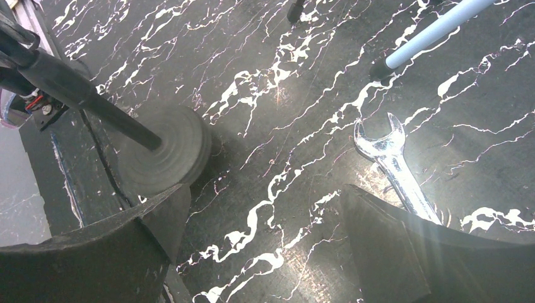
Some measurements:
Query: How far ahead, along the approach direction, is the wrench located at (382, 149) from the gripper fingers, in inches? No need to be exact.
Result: 3
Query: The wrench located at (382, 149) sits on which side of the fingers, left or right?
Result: right
